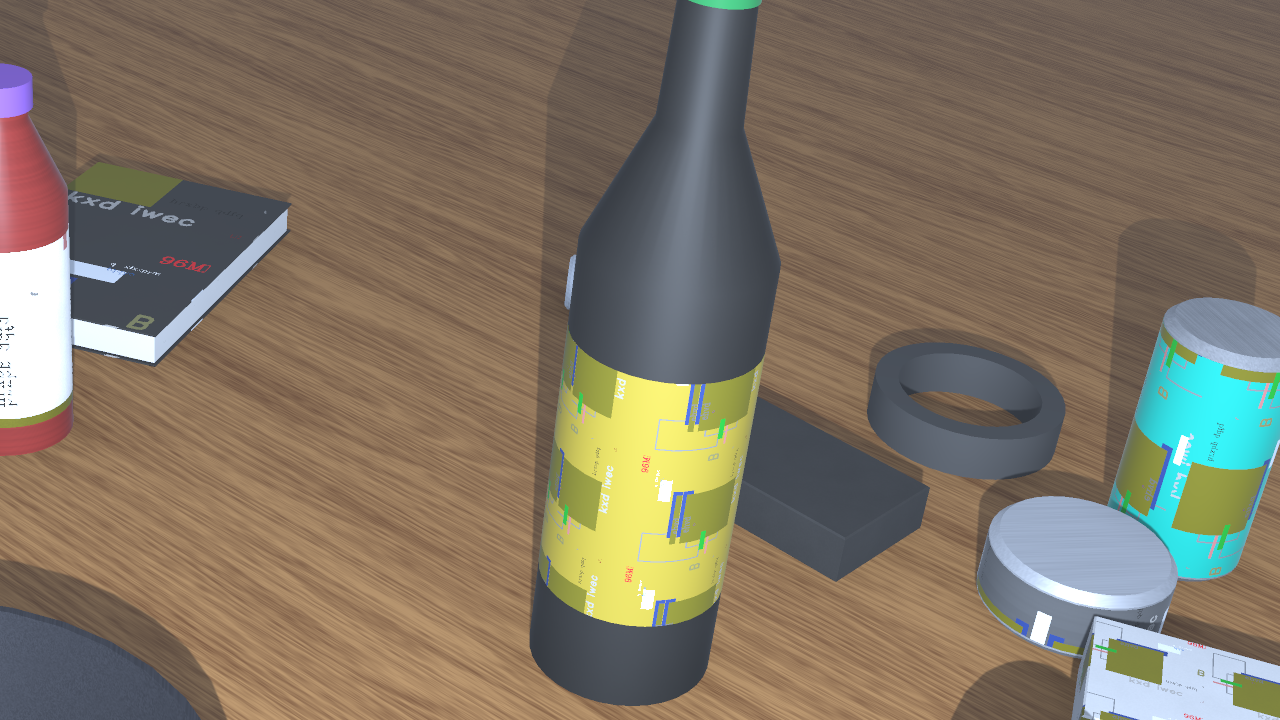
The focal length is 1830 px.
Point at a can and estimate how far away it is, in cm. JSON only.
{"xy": [1072, 572], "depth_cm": 79.9}
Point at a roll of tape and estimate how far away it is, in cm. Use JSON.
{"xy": [960, 439], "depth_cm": 91.8}
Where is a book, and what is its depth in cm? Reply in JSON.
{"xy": [157, 257], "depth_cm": 98.5}
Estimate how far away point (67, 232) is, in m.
0.813
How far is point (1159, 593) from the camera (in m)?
0.797
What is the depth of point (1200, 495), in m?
0.842
